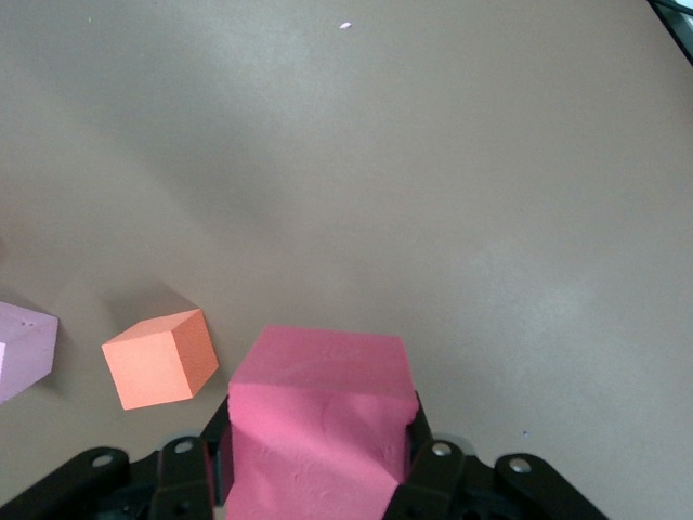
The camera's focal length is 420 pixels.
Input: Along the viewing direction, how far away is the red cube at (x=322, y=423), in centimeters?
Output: 12.7
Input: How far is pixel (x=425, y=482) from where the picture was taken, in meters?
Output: 0.098
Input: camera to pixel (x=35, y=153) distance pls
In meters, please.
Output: 0.364
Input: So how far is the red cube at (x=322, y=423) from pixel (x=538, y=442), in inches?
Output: 14.4
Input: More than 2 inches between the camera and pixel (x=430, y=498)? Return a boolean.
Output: true
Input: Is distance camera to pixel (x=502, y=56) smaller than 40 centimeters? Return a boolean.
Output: true
